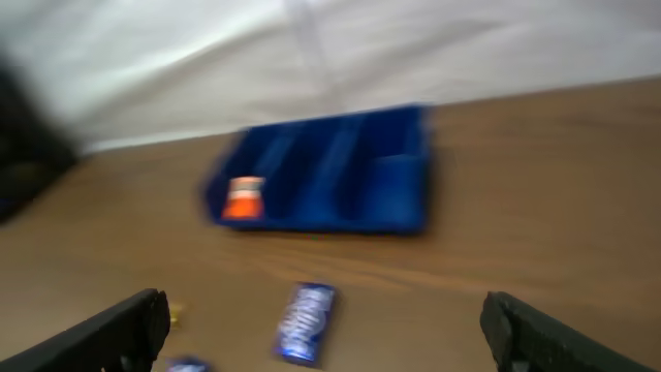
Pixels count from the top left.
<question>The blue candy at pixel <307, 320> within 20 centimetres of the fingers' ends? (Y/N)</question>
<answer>N</answer>
